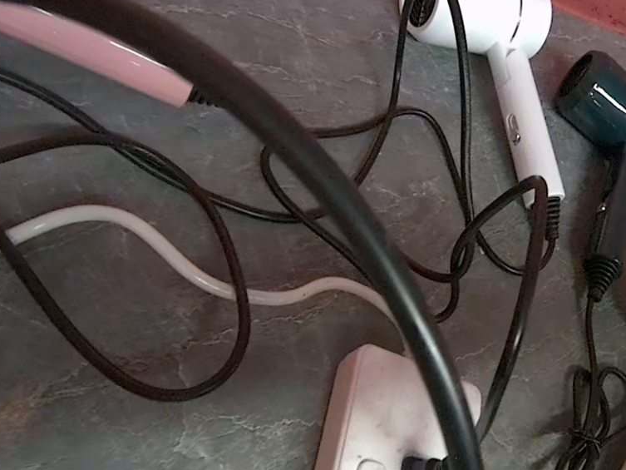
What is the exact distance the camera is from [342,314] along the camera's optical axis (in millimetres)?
327

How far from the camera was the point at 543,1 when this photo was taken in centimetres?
44.1

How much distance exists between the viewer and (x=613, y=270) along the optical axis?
0.399 metres

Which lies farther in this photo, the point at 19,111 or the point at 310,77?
the point at 310,77

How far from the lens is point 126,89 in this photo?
0.338 m

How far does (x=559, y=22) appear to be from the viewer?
0.568 metres

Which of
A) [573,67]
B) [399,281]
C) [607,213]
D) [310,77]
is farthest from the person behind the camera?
[573,67]

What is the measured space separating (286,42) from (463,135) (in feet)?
0.466

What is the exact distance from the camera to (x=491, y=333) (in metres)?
0.361

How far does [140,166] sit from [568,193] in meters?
0.335

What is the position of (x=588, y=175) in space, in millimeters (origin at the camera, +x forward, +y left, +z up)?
(480, -256, 53)

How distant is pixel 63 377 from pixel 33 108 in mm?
124

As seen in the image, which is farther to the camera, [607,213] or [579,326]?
[607,213]

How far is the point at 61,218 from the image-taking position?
11.15 inches

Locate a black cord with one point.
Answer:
(372,225)

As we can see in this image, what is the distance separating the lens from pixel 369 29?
17.26 inches

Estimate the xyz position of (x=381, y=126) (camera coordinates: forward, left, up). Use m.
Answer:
(0.401, -0.051, 0.072)

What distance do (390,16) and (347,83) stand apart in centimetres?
9.2
